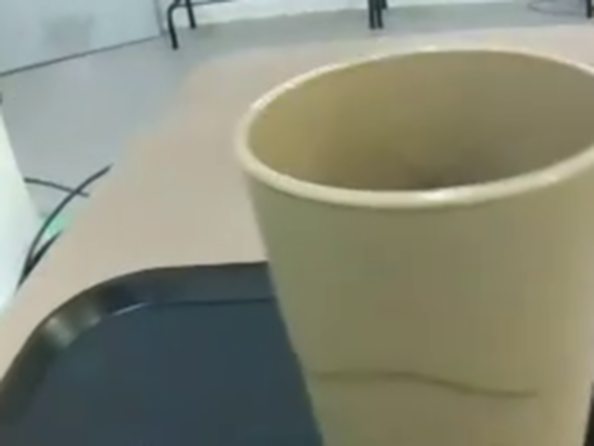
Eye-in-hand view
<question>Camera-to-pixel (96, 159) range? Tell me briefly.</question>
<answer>283.9 cm.</answer>
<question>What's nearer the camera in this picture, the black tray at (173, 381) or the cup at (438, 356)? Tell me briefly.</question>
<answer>That would be the cup.</answer>
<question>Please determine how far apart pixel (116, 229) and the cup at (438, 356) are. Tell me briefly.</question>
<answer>The distance is about 37.1 cm.</answer>
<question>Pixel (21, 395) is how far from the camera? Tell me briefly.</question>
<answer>Estimated at 35.7 cm.</answer>
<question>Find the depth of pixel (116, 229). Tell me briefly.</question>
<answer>Roughly 50.2 cm.</answer>
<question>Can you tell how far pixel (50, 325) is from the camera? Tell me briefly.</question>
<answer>39.4 cm from the camera.</answer>
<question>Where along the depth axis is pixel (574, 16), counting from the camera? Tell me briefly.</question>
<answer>Looks like 355.2 cm.</answer>
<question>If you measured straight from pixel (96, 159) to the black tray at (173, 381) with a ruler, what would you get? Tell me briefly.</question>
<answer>Best guess: 258.5 cm.</answer>
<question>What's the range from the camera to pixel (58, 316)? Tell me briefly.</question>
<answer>I'd say 39.9 cm.</answer>
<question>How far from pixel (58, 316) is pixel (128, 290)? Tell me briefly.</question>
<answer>They're about 3.9 cm apart.</answer>
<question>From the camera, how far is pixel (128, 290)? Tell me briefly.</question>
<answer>Its depth is about 41.5 cm.</answer>
